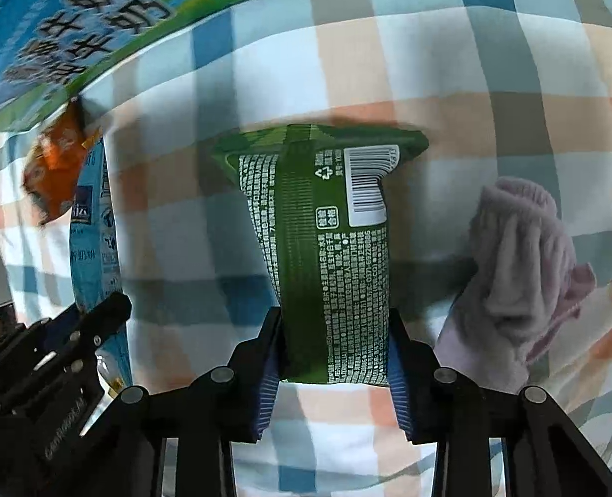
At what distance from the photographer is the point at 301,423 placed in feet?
0.499

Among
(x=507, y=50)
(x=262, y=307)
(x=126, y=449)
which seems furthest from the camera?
(x=262, y=307)

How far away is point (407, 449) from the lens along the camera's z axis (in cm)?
13.7

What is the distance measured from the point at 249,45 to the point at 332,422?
7.43 inches

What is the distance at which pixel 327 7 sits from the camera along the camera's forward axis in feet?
0.328

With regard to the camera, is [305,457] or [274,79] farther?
[305,457]

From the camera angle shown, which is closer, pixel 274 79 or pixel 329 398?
pixel 274 79

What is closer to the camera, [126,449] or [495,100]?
[126,449]

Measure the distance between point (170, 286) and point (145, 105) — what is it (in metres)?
0.099

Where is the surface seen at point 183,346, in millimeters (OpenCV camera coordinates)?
(-72, 57, 163)

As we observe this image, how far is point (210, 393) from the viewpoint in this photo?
67 millimetres

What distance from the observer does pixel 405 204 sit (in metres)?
0.112

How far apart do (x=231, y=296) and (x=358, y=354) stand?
0.232ft

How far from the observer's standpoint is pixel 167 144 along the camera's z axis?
13.5cm

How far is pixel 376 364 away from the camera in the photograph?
0.100 meters

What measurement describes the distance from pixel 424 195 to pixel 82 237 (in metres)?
0.165

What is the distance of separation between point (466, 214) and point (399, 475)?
0.521 feet

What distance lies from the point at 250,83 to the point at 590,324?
0.623ft

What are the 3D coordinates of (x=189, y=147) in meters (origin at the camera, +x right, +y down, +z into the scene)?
(-0.055, -0.046, 0.132)

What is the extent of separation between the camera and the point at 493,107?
0.092 meters

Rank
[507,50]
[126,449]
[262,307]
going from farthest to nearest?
1. [262,307]
2. [507,50]
3. [126,449]

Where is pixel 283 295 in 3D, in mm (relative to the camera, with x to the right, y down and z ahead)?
(-7, 15, 97)

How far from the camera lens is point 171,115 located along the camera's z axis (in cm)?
13.2
